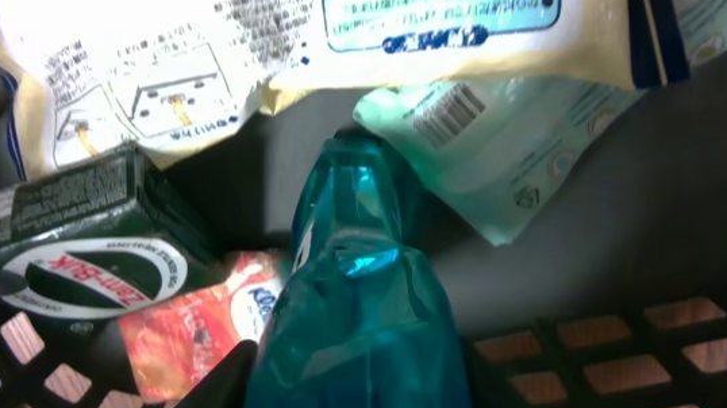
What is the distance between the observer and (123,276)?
0.144m

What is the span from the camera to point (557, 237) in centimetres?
19.0

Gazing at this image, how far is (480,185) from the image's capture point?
166 millimetres

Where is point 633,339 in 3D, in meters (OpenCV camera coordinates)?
(0.106, 0.054, 0.175)

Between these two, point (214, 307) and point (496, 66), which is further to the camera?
point (214, 307)

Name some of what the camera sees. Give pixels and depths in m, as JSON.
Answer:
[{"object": "teal bottle", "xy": [356, 322], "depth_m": 0.073}]

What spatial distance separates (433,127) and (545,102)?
37 mm

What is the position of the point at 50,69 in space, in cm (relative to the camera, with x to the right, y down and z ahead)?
(-9.4, -4.0, 12.7)

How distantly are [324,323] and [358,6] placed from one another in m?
0.086

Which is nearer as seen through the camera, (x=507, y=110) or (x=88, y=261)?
(x=88, y=261)

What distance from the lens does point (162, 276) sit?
0.152 meters

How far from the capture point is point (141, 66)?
0.394 ft

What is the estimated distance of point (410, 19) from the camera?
117mm

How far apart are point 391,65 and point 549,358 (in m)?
0.130

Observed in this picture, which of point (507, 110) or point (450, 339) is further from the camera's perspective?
point (507, 110)

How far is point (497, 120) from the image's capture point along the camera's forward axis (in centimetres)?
15.2

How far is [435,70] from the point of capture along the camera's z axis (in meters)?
0.123

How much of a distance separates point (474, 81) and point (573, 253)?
0.093 metres
